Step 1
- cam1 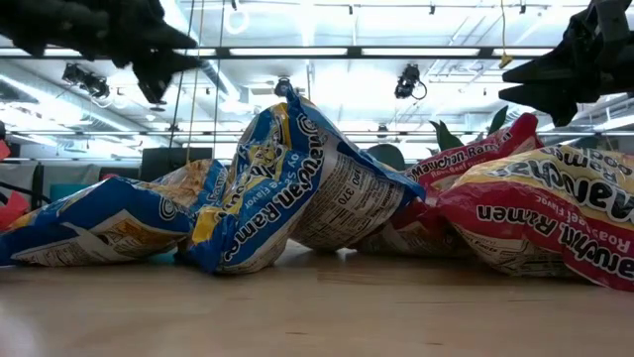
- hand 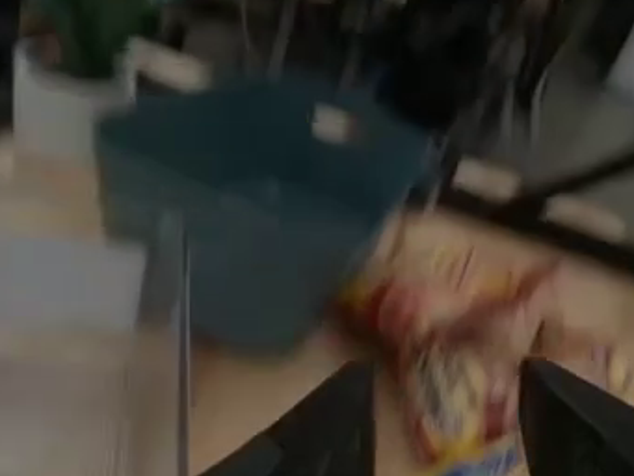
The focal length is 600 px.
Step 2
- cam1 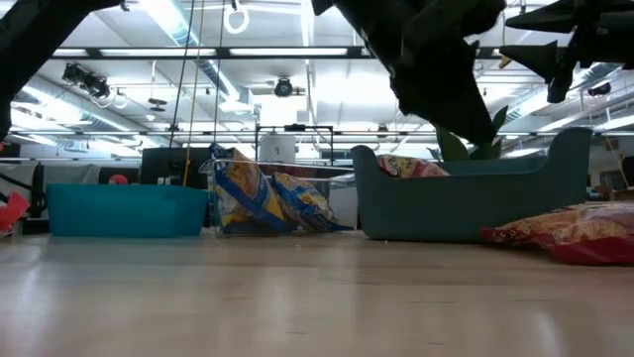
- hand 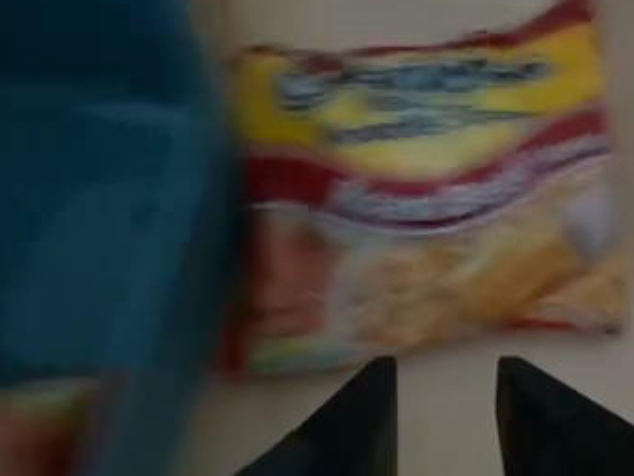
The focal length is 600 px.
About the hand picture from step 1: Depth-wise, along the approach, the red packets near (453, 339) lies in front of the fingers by 296 millimetres.
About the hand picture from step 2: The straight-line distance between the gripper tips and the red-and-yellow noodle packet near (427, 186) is 114 millimetres.
